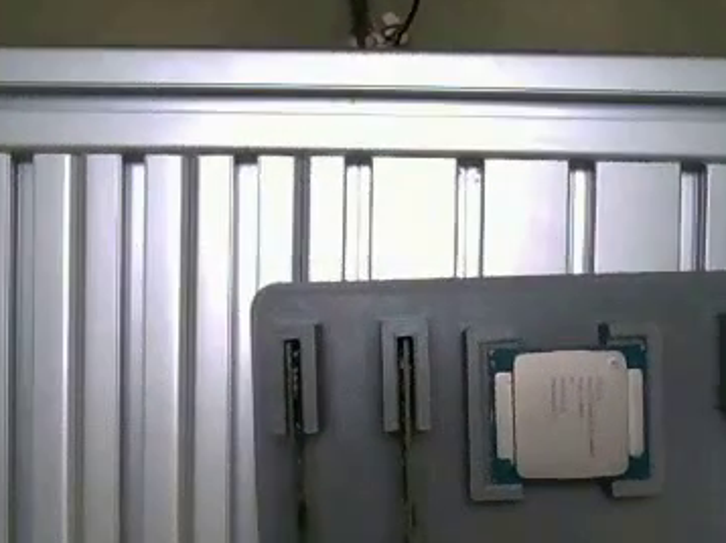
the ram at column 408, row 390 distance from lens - 25.0 centimetres.
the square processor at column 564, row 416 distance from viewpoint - 25.8 centimetres.
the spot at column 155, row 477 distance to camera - 27.9 centimetres.
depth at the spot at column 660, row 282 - 27.7 centimetres.
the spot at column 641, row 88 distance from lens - 29.0 centimetres.
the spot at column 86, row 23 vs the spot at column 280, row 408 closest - The spot at column 280, row 408.
